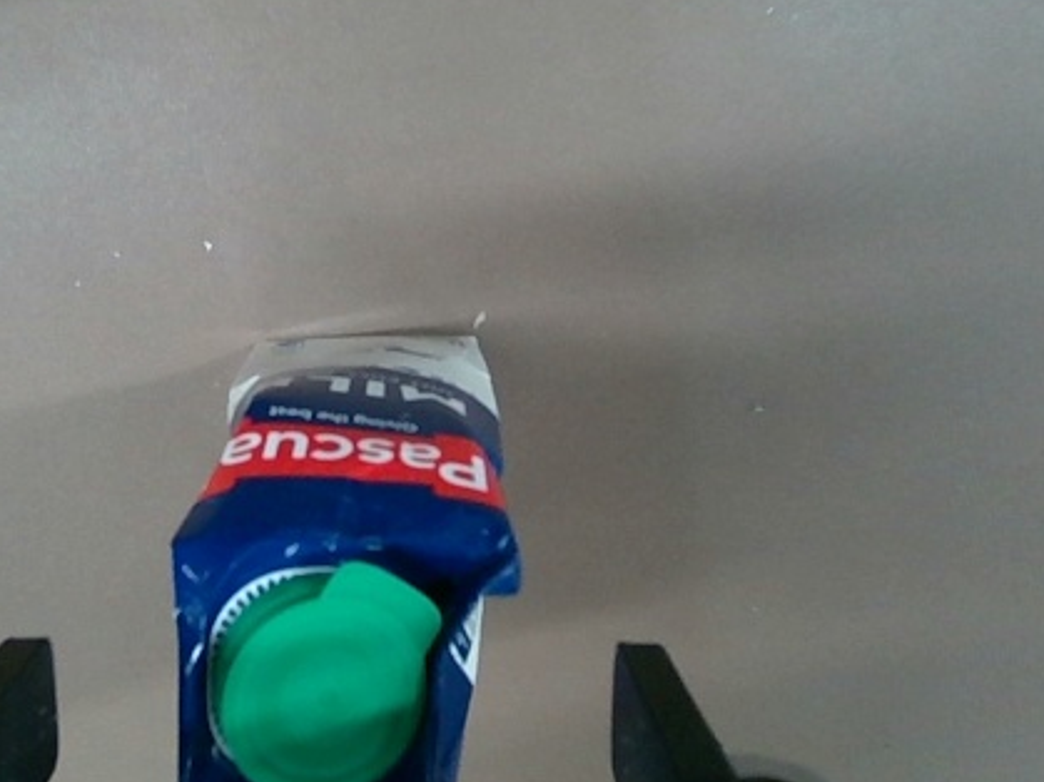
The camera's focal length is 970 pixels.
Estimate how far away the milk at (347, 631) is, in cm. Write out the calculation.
Real span ≈ 4.7 cm
Endpoints: (178, 625), (479, 636)
Apparent span = √((479 − 178)² + (636 − 625)²) = 301 px
Distance = focal length × real span ÷ apparent span = 970 × 4.7 ÷ 301 = 15.1 cm
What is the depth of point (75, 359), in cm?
32.6
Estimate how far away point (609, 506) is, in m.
0.341
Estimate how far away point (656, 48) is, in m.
0.315
